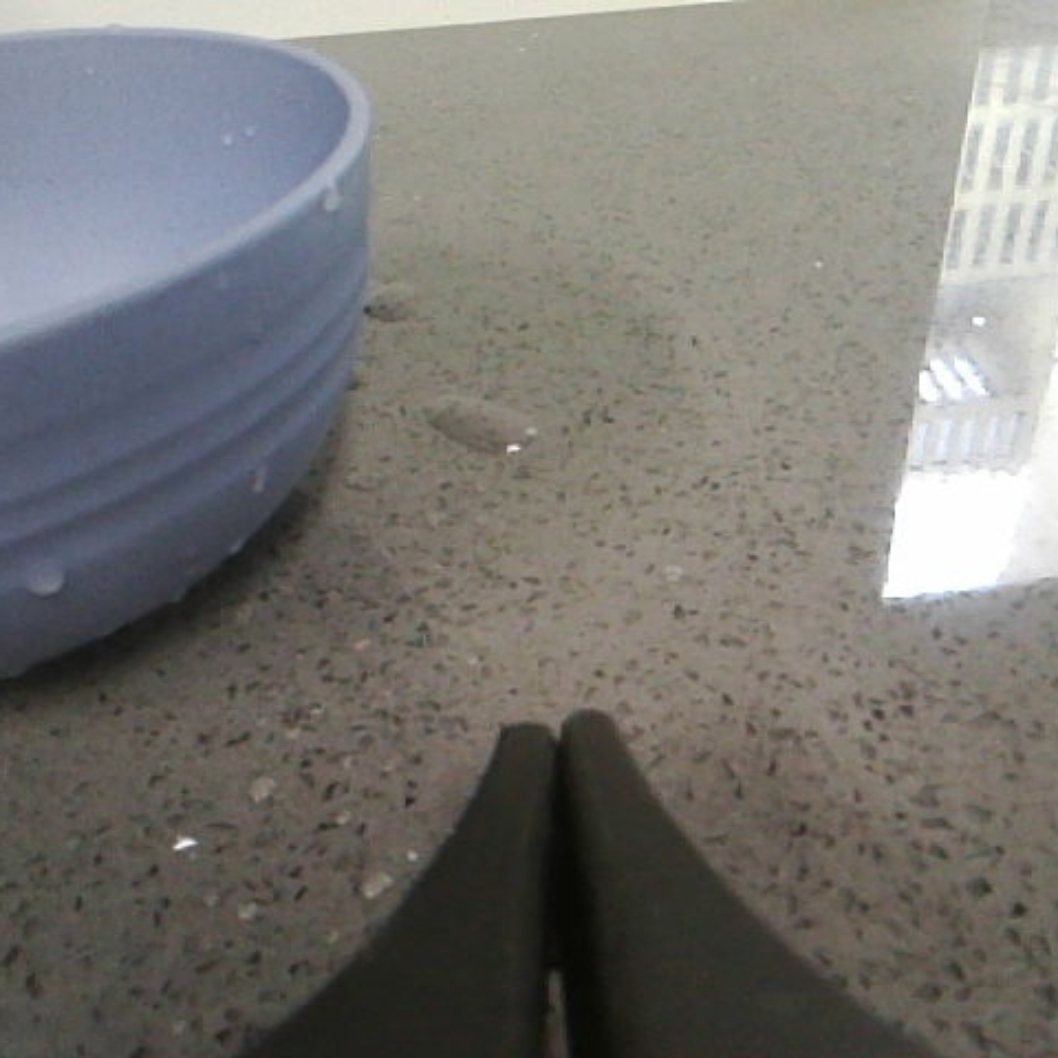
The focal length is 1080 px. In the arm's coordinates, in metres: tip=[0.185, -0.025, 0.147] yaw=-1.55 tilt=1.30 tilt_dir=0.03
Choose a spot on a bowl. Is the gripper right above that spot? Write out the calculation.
Bowl: pixel (111, 247)
Spot straight below the gripper: (589, 958)
Gap right in the picture ≈ -0.094 m
Gap up in the picture ≈ 0.147 m
Picture right, in the arm's axes = (cos(yaw), sin(yaw)) = (cos(-1.55), sin(-1.55)) = (0.021, -1.000)
Picture up, in the arm's axes = (-sin(yaw), cos(yaw)) = (1.000, 0.021)
Move = gap right × picture right + gap up × picture up = -0.094 × (0.021, -1.000) + 0.147 × (1.000, 0.021) = (0.145, 0.097) m
Goal = tip + move = (0.185, -0.025) + (0.145, 0.097) = (0.330, 0.072) m
Distance to move = √(0.145² + 0.097²) = 0.174 m
Lined up (within 0.02 m)? 0.174 ≥ 0.02, so no
